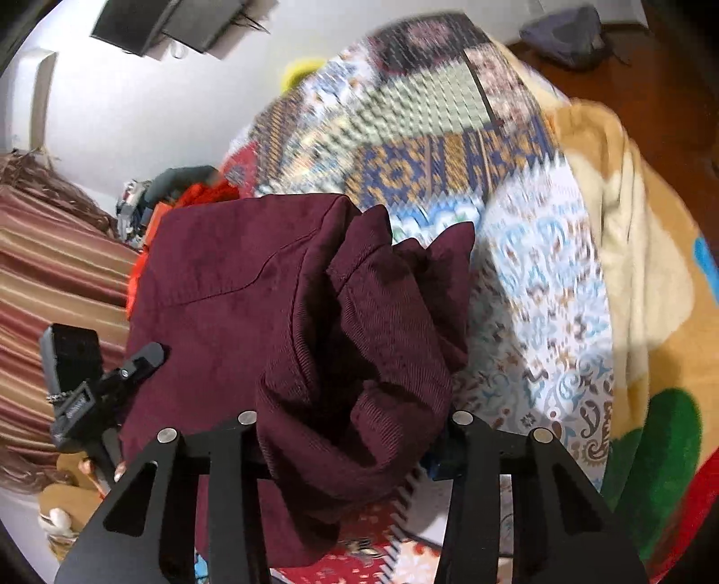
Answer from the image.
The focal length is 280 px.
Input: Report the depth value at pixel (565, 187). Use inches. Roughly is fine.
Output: ~6 in
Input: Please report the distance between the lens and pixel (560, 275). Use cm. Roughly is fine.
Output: ~14 cm
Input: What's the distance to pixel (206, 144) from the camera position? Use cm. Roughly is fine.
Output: ~135 cm
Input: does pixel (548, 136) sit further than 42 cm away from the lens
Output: no
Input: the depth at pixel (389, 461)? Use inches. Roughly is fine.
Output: ~3 in
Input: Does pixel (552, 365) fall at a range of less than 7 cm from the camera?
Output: no
